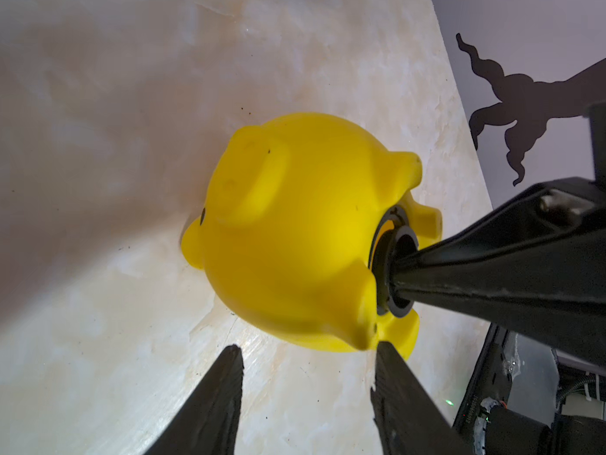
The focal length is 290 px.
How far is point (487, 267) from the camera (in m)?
0.099
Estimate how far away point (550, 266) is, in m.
0.088
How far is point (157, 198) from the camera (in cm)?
15.8
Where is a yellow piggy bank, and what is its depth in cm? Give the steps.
Position in the image: (306, 182)
Opposite edges: (277, 336), (372, 136)
Span in pixels = sqrt((372 - 277)^2 + (336 - 136)^2) = 221 px
Real span ≈ 8.3 cm
Distance = focal length * real span / span in pixels = 290 * 8.3 / 221 = 10.9 cm
